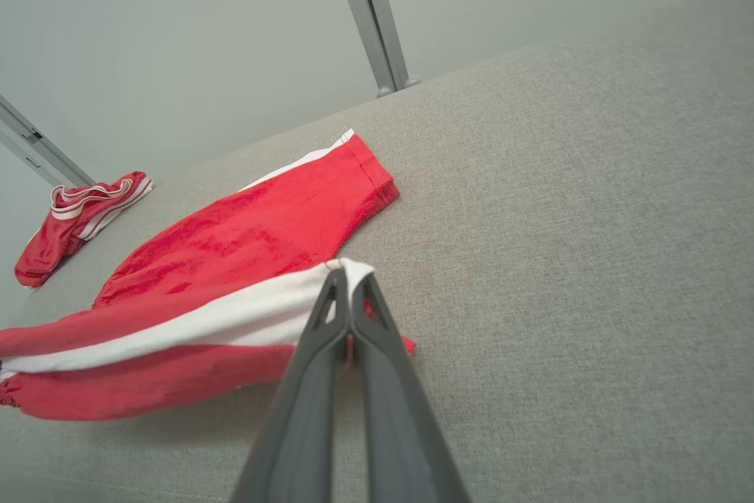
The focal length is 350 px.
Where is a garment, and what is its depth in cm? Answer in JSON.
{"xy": [187, 332], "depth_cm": 17.6}
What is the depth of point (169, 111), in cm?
90.7
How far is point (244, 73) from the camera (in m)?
0.813
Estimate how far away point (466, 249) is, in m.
0.251
